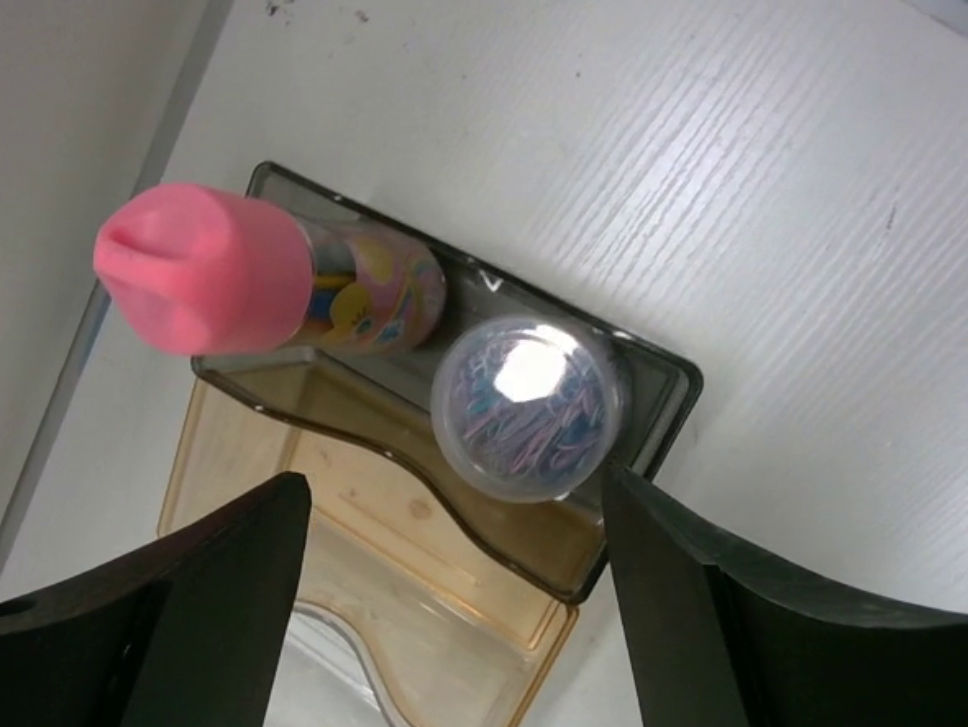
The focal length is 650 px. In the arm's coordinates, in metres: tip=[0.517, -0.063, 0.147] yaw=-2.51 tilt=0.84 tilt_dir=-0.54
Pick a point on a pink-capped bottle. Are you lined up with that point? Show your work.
Pink-capped bottle: pixel (214, 271)
Going straight down, the gripper lands at: (532, 441)
Gap right in the picture ≈ -0.049 m
Gap up in the picture ≈ 0.048 m
Picture right, in the arm's axes = (cos(yaw), sin(yaw)) = (cos(-2.51), sin(-2.51)) = (-0.807, -0.590)
Picture up, in the arm's axes = (-sin(yaw), cos(yaw)) = (0.590, -0.807)
Move = gap right × picture right + gap up × picture up = -0.049 × (-0.807, -0.590) + 0.048 × (0.590, -0.807) = (0.068, -0.010) m
Target = tip + move = (0.517, -0.063) + (0.068, -0.010) = (0.585, -0.073) m
Distance to move = √(0.068² + (-0.010)²) = 0.069 m
Lined up (within 0.02 m)? 0.069 ≥ 0.02, so no
